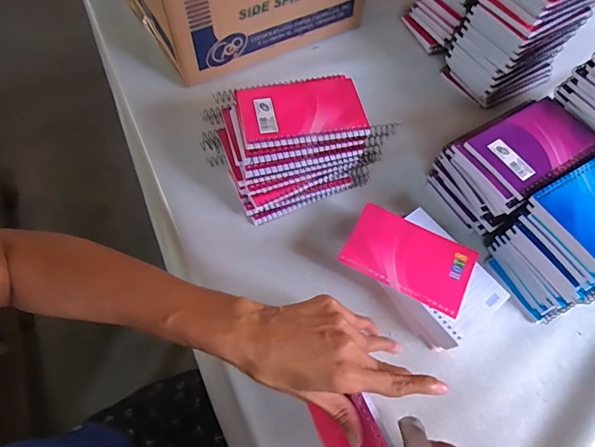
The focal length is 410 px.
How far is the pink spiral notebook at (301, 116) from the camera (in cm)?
43.7
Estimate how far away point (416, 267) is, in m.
0.412
